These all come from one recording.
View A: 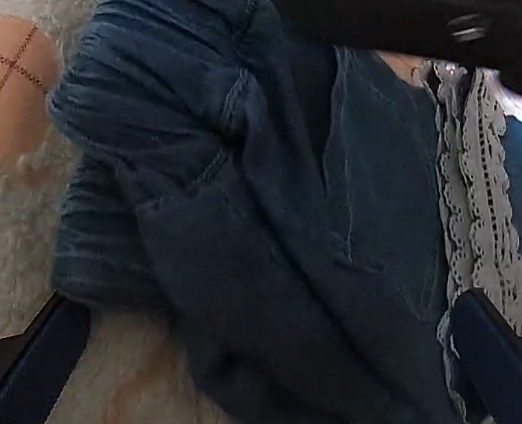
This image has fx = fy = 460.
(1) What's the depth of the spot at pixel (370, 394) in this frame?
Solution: 12 centimetres
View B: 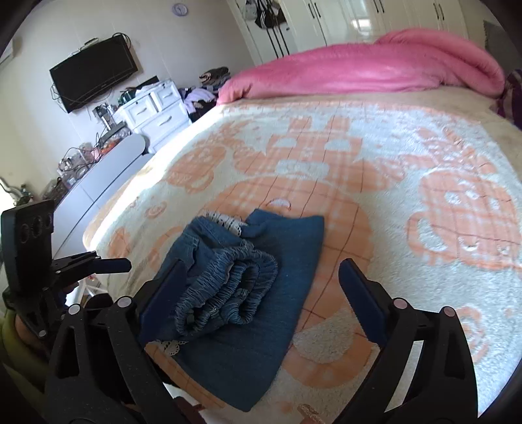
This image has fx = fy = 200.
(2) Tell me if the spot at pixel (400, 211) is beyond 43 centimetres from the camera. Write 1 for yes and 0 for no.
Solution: 0
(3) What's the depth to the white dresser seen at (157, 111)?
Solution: 138 centimetres
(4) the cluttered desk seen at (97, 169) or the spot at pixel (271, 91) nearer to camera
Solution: The spot at pixel (271, 91)
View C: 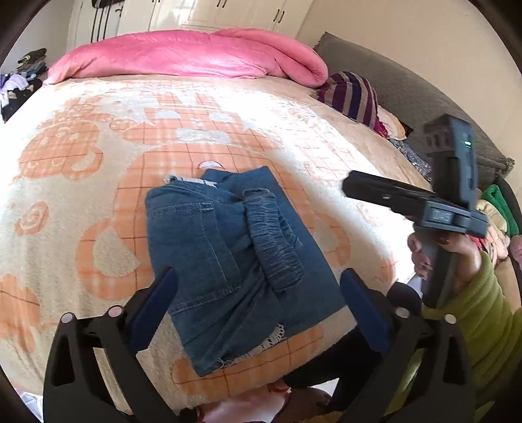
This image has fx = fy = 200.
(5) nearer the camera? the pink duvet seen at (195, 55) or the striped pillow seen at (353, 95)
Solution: The pink duvet
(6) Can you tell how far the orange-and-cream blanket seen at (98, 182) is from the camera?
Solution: 21 centimetres
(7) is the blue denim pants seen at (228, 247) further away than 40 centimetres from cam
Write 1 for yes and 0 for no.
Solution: 0
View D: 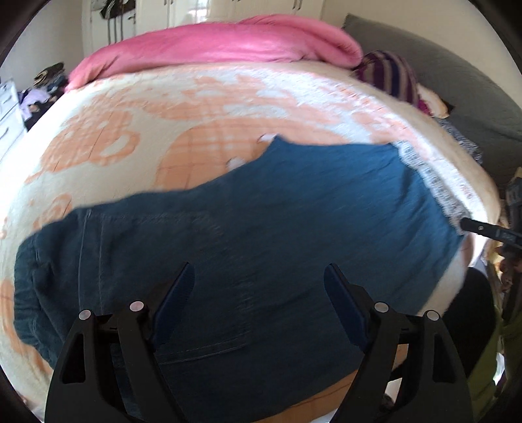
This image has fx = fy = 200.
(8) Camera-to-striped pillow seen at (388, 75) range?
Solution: 70 centimetres
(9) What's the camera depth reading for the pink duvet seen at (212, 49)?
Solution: 54 centimetres
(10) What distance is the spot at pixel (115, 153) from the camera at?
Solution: 20 centimetres
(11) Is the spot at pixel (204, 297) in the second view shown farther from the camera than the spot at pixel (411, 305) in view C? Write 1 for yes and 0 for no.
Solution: 0
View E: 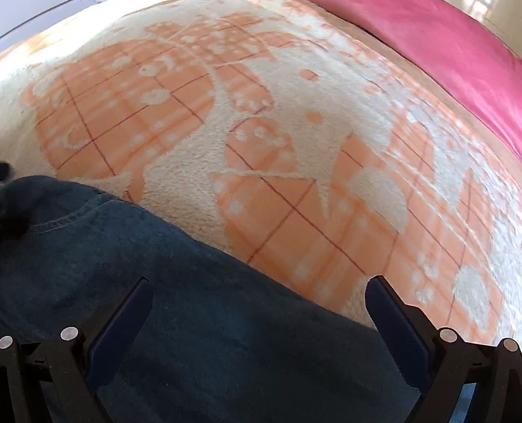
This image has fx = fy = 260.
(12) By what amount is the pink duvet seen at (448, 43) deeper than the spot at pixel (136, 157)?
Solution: 17 centimetres
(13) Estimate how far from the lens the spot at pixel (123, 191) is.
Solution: 16 centimetres
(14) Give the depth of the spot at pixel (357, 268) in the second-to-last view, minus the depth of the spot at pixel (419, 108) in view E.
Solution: -15 centimetres
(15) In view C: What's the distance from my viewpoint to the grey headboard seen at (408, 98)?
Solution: 98 centimetres
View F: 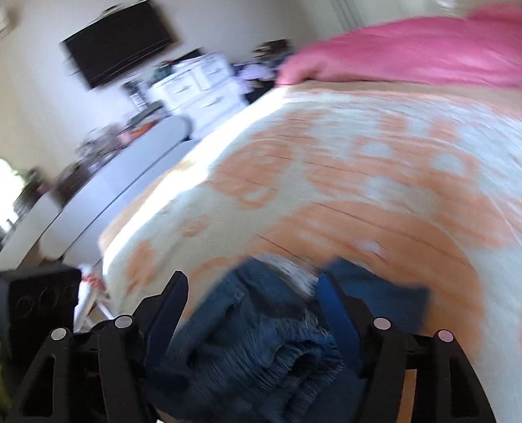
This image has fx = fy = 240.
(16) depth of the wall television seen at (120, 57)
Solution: 121 centimetres
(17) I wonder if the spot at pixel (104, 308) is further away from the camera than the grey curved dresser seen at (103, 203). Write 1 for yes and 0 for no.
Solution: 0
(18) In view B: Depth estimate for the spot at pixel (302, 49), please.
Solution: 195 centimetres
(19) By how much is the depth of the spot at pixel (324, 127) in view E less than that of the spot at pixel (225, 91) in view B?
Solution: 71 centimetres
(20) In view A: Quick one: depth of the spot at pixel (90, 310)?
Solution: 11 centimetres
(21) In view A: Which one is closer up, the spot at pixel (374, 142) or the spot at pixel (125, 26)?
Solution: The spot at pixel (125, 26)
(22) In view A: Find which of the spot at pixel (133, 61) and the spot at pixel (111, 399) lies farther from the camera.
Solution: The spot at pixel (111, 399)
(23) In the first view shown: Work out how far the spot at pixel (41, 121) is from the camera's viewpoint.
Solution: 12 centimetres
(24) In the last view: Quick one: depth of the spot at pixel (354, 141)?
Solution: 40 centimetres
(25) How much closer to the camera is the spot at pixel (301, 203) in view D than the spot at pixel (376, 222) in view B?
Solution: 5 centimetres
